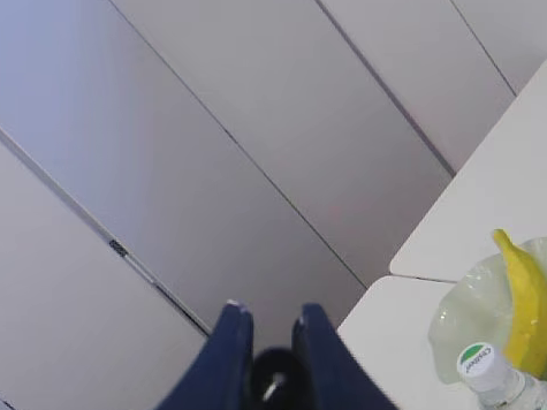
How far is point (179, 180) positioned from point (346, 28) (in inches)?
24.26

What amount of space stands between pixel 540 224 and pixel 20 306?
1.028 m

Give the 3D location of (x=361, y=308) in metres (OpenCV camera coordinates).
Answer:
(0.141, 0.166, 0.908)

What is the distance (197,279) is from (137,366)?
24.0 cm

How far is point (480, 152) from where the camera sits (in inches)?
40.55

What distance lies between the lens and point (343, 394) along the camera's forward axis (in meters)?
0.082

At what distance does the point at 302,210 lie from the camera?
1.525 meters

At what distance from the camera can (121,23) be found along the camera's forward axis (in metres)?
1.321

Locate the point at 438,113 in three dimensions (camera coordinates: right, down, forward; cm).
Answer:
(44.4, -24.7, 152.5)

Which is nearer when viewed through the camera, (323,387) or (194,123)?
(323,387)

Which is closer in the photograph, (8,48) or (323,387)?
(323,387)

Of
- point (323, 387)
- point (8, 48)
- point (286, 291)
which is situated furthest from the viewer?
point (286, 291)

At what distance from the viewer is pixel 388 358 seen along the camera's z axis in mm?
764

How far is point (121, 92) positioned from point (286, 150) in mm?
444

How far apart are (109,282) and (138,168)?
0.268 metres

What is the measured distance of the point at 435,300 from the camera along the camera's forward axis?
79.2 cm

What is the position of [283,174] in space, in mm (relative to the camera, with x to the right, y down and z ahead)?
(28, -81, 1502)

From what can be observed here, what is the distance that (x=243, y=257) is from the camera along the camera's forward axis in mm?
1433

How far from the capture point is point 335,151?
1547mm

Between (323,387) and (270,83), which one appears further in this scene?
(270,83)

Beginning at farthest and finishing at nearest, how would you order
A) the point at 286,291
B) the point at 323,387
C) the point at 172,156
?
1. the point at 286,291
2. the point at 172,156
3. the point at 323,387

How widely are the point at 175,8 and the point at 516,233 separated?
0.965 meters

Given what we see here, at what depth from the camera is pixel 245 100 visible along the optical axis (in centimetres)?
144.9
